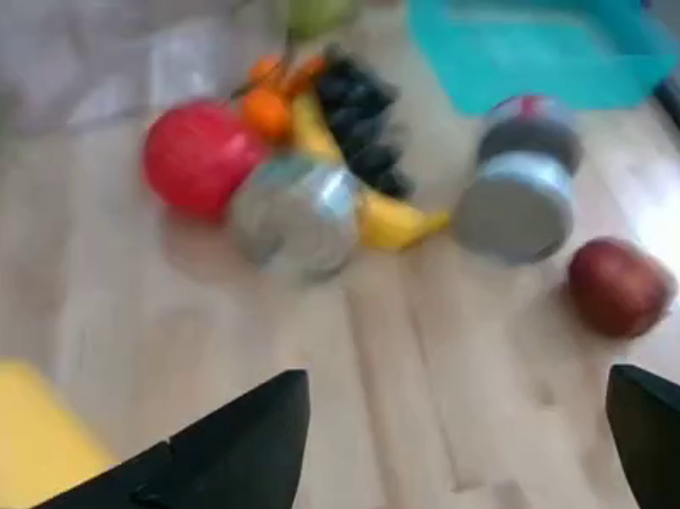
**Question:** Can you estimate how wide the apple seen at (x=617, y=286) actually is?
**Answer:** 7.6 centimetres.

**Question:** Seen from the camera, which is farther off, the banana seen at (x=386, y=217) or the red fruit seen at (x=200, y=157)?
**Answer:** The banana.

